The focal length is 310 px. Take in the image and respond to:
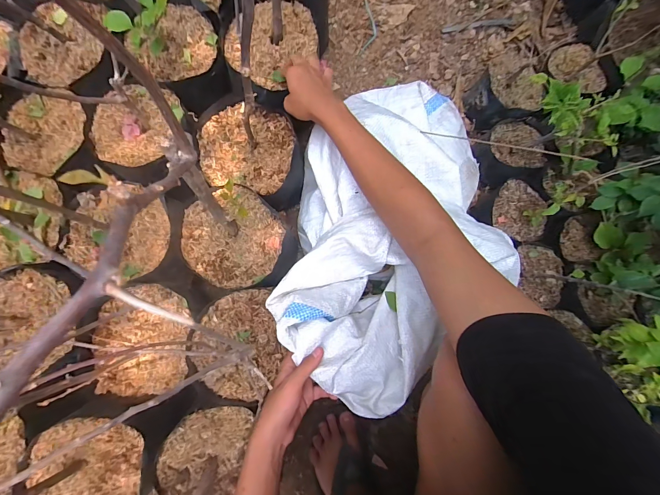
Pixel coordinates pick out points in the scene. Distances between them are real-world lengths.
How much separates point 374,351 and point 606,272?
42.6 cm

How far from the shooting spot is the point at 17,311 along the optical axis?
414 millimetres

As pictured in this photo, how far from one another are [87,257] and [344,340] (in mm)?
386

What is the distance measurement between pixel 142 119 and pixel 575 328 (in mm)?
777

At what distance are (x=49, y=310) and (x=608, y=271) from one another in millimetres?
840

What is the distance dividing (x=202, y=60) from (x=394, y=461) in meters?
0.780

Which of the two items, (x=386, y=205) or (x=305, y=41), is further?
(x=305, y=41)

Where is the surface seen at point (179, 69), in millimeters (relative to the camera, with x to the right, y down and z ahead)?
(-248, -293, 506)

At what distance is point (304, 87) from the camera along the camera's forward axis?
422 mm

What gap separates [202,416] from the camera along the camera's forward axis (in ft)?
1.327

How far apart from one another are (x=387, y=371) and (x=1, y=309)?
20.64 inches

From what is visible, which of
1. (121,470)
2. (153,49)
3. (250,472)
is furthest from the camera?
(153,49)

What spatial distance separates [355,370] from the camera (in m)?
0.367

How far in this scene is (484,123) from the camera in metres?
0.664

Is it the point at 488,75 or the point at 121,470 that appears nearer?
the point at 121,470

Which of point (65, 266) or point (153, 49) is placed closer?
point (65, 266)

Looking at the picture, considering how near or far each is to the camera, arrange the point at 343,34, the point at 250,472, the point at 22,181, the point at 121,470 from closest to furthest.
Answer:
the point at 250,472, the point at 121,470, the point at 22,181, the point at 343,34

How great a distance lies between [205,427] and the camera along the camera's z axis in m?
0.402

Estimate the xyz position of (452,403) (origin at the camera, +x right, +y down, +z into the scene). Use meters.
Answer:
(0.107, 0.137, 0.269)

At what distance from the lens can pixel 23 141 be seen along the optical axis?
1.640 feet

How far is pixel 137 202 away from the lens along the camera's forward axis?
0.474 m

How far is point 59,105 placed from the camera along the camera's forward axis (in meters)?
0.491

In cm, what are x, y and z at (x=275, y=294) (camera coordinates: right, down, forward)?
(-7.3, 6.4, 41.2)
